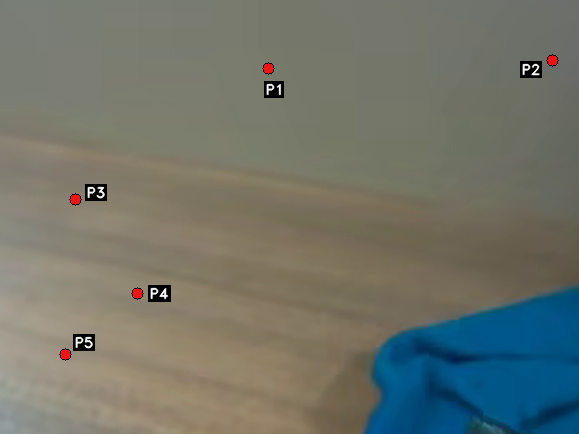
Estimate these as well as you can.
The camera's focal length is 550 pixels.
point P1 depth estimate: 23 inches
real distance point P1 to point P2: 10 inches
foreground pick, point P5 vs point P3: point P5
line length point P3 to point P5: 9 inches
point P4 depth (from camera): 16 inches
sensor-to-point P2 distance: 21 inches
